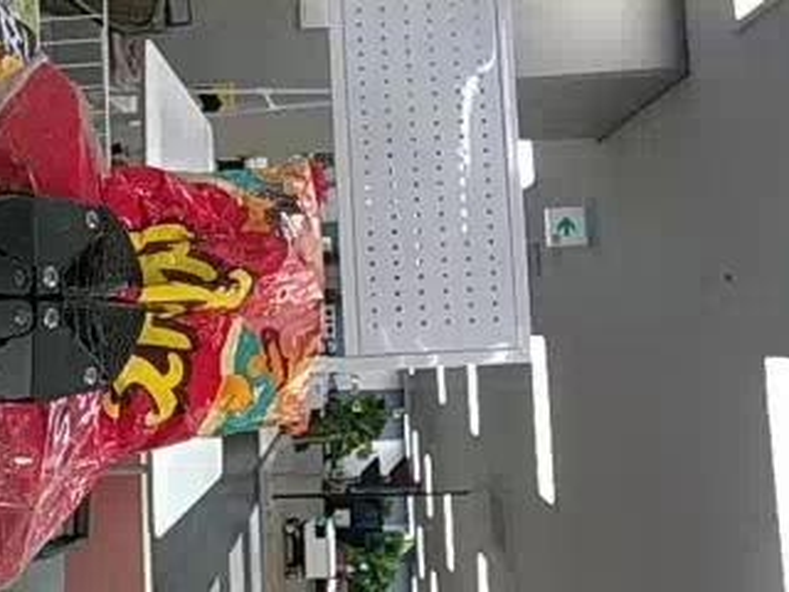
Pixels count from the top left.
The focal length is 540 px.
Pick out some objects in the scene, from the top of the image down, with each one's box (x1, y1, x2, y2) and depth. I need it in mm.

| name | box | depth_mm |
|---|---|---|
| white perforated metal panel | [333, 0, 528, 363] | 564 |
| white table | [141, 39, 215, 173] | 1521 |
| green exit sign | [545, 207, 589, 247] | 3123 |

